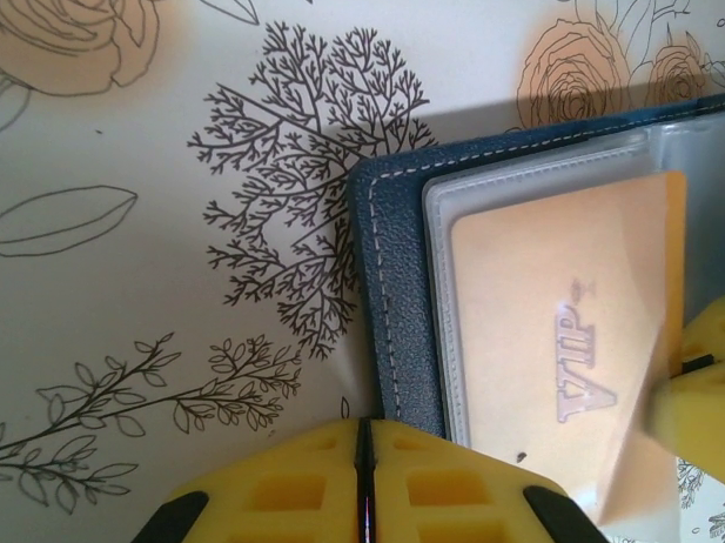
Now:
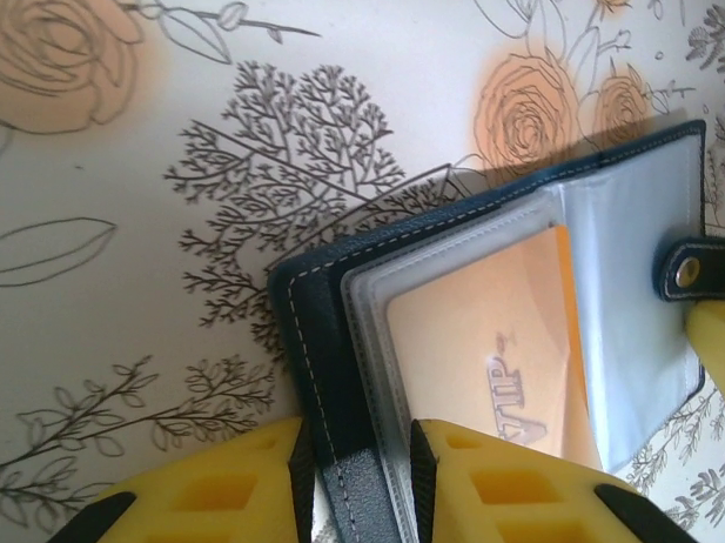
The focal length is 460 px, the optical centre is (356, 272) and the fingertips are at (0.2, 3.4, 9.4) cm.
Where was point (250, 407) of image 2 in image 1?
[276, 390]
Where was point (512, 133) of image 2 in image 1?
[557, 105]
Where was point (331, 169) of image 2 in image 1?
[364, 140]
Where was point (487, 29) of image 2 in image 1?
out of view
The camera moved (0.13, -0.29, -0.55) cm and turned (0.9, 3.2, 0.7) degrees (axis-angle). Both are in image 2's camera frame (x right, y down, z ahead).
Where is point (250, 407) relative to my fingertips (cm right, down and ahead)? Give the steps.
In image 1: (276, 390)
Lens distortion: small
Corrected for the turn = (276, 390) rotated by (-0.9, -3.2, -0.7) degrees = (250, 400)
Disparity in y = 400 - 407 = -7 px, too small to triangulate
Depth ~ 8.9 cm
Right of the camera = (x - centre x) * depth / focal length = (250 - 356) * 8.9 / 460 = -2.1 cm
Down from the camera = (y - centre y) * depth / focal length = (407 - 272) * 8.9 / 460 = 2.6 cm
From the fingertips = (right, down, depth) - fingertips = (-2.1, 2.6, 8.9) - (0.2, 3.4, 9.4) = (-2.3, -0.8, -0.5) cm
Between the fingers? maybe
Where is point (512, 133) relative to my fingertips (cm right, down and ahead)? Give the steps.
In image 1: (557, 105)
Lens distortion: small
Corrected for the turn = (557, 105) rotated by (-0.9, -3.2, -0.7) degrees = (524, 115)
Disparity in y = 115 - 133 = -18 px
Pixels from centre = 115 - 272 = -157 px
Depth = (focal length * move down - pixels from centre * move ahead) / disparity = (460 * (-0.29) - (-157) * (-0.55)) / (-18) = (-133.4 - 86.35) / (-18) = -219.75 / (-18) = 12.2 cm
Right of the camera = (x - centre x) * depth / focal length = (512 - 356) * 12.2 / 460 = 4.1 cm
Down from the camera = (y - centre y) * depth / focal length = (133 - 272) * 12.2 / 460 = -3.7 cm
From the fingertips = (right, down, depth) - fingertips = (4.1, -3.7, 12.2) - (0.2, 3.4, 9.4) = (3.9, -7.1, 2.8) cm
Between the fingers? no
